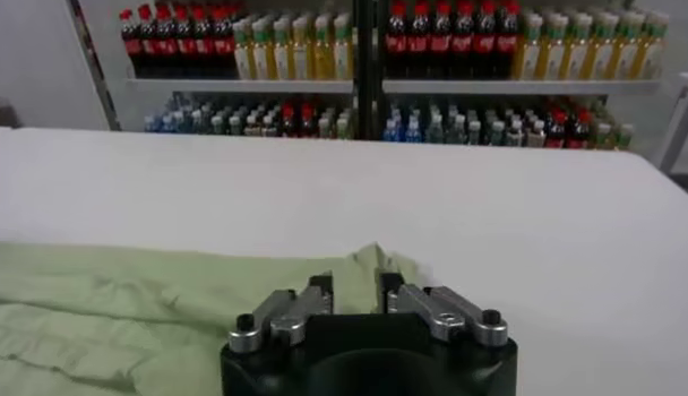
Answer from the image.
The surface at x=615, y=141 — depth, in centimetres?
128.2
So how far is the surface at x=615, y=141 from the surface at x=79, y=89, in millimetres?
2690
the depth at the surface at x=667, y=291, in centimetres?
35.1
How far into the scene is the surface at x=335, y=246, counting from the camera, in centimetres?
42.6
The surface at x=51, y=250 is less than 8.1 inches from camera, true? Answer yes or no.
no
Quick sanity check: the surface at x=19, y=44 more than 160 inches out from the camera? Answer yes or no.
no
